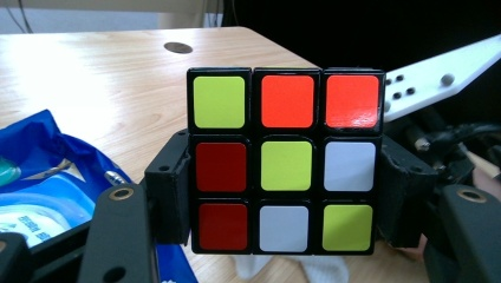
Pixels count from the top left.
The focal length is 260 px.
the cube at (285,160) width (centimeters) = 6
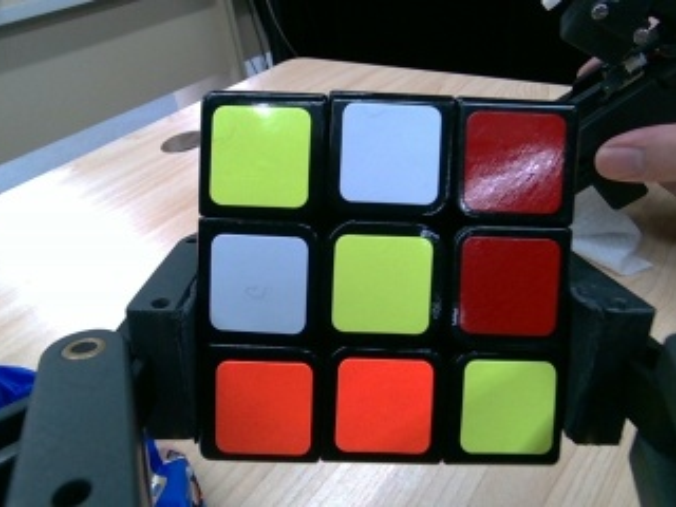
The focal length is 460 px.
the puzzle cube at (383,277) width (centimeters) = 6
